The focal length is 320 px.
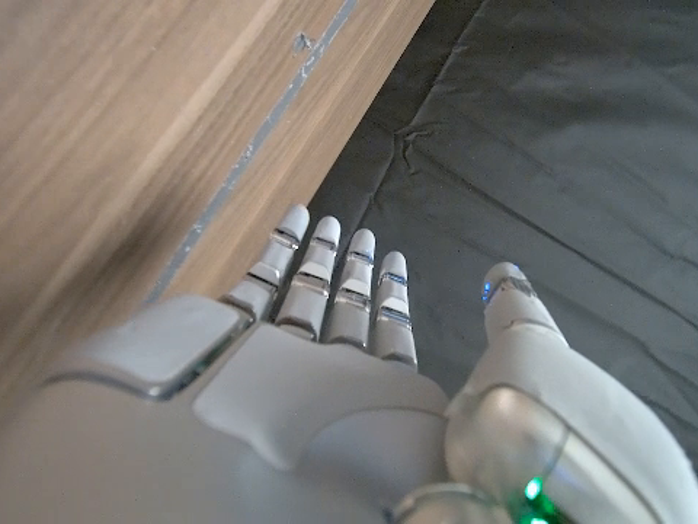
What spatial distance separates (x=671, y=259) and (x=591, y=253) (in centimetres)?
16.4

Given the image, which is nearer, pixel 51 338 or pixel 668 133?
pixel 51 338

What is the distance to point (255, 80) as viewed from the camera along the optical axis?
0.22m

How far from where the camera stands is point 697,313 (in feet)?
1.84

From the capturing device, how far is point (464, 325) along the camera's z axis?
0.55 metres

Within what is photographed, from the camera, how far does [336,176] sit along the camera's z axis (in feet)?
1.91

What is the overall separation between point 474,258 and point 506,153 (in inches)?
7.84

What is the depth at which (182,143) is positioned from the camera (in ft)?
0.61

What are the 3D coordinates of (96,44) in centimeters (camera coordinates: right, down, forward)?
(-8.6, -6.9, 12.1)

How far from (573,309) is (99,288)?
663 mm

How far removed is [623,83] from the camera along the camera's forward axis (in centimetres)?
60.7

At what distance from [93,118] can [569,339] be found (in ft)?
2.20

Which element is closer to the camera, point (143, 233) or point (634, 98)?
point (143, 233)

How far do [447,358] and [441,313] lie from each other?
0.07m

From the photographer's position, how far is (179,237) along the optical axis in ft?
0.78

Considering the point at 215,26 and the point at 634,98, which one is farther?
the point at 634,98

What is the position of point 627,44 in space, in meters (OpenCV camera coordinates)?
(0.558, -0.401, 0.617)

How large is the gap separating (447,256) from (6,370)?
526mm

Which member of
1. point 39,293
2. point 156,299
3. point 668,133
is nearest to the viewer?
point 39,293

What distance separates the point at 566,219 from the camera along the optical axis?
580 millimetres

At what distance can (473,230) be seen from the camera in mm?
572

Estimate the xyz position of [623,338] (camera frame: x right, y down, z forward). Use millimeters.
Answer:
(505, 130, 551)

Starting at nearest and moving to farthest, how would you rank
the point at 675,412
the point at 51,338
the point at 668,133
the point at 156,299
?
1. the point at 51,338
2. the point at 156,299
3. the point at 675,412
4. the point at 668,133
